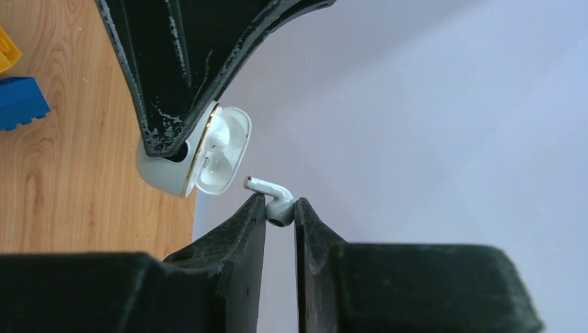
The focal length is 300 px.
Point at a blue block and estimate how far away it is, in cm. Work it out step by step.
Pixel: (23, 103)
Opposite edges: (24, 77), (24, 123)
Size in pixels = 123 - 77 = 46 px
Physical size ≈ 4.8 cm
Distance = focal length * physical size / size in pixels = 300 * 4.8 / 46 = 31.3 cm
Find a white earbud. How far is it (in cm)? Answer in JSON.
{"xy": [280, 207], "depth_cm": 13.9}
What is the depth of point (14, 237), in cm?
33.4
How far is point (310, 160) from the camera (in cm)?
63.8
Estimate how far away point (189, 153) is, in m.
0.14
